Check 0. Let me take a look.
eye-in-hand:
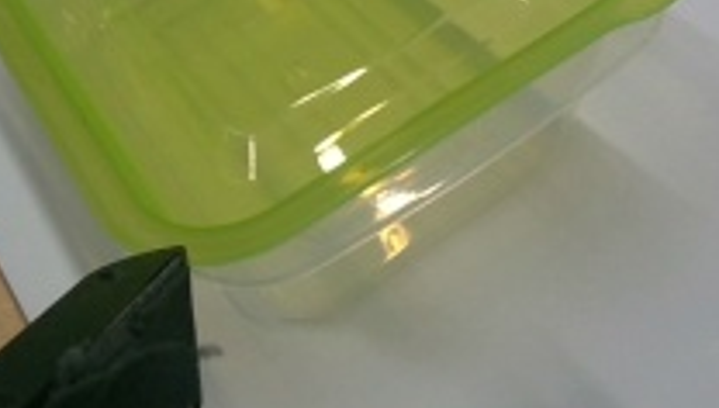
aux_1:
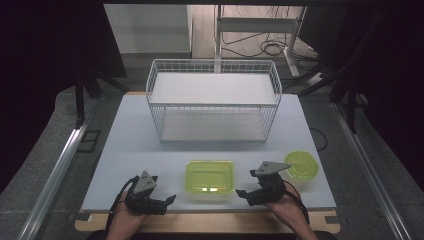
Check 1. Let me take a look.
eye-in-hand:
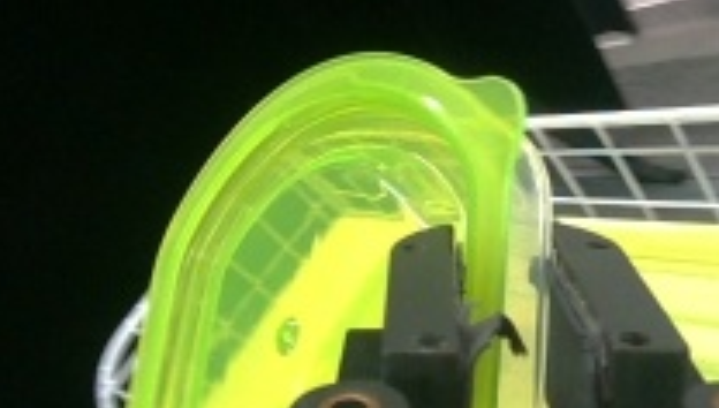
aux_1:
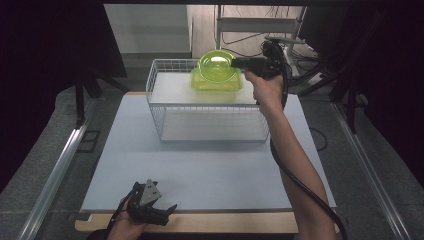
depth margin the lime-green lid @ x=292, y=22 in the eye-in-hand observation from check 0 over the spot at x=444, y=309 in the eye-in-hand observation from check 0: 4.2 cm
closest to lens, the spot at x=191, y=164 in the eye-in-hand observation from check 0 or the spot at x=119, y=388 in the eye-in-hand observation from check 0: The spot at x=119, y=388 in the eye-in-hand observation from check 0
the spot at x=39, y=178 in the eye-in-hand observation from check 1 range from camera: 113.2 cm
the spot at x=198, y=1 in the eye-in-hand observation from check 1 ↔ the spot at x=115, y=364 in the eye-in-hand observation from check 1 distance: 102.6 cm
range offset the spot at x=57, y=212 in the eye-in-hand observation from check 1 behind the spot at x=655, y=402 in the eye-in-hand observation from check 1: 107.7 cm
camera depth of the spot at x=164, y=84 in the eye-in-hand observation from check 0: 18.3 cm
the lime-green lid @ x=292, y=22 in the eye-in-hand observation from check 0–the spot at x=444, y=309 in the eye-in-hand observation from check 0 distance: 8.8 cm
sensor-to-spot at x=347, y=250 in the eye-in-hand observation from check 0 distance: 16.7 cm
